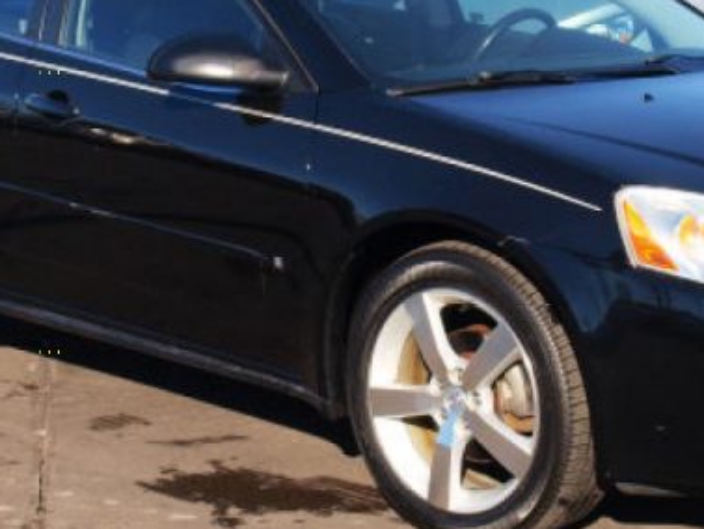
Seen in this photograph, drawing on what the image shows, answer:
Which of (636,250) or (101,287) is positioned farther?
(101,287)

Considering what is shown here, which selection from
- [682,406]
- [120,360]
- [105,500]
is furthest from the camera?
[120,360]

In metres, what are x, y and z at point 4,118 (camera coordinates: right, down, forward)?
(-1.02, -0.43, 6.16)

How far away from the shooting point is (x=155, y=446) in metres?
6.01

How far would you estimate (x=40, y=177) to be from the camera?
6063 millimetres

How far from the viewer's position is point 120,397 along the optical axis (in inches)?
259

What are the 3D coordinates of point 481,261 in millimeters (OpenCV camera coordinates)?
(305, -7, 4900)

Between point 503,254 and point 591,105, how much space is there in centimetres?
59

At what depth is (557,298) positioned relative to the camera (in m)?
4.76

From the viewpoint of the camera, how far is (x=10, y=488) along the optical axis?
5.61 meters

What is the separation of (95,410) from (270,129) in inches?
55.8

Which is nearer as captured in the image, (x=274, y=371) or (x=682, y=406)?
(x=682, y=406)

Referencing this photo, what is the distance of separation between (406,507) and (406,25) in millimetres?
1343

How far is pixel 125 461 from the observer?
586 centimetres

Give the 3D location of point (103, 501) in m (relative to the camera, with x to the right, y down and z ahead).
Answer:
(-0.65, 0.62, 5.48)

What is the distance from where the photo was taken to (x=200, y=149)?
556 cm

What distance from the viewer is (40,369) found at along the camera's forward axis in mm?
7003

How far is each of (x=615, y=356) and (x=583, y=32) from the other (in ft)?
4.96

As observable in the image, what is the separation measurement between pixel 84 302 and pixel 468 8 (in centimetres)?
139

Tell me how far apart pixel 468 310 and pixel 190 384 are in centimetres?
182

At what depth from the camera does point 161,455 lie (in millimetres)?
5914

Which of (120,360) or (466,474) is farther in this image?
(120,360)

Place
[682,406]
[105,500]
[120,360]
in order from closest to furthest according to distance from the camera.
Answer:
[682,406] < [105,500] < [120,360]
